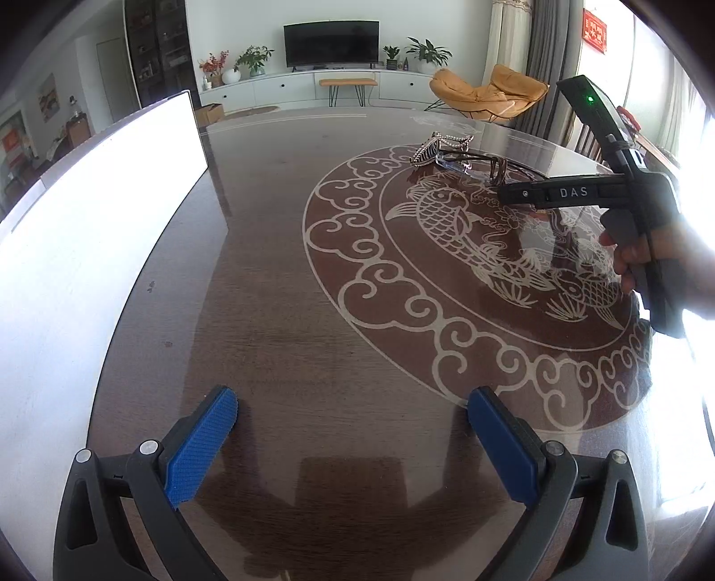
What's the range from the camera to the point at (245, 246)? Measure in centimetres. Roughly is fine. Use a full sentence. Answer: The picture puts the point at (245, 246) at a depth of 17 cm.
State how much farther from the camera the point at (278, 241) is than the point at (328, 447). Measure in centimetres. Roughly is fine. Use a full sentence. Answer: Measured from the camera, the point at (278, 241) sits behind the point at (328, 447) by 7 cm.
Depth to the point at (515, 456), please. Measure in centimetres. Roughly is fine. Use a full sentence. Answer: Measured from the camera, the point at (515, 456) is 7 cm away.
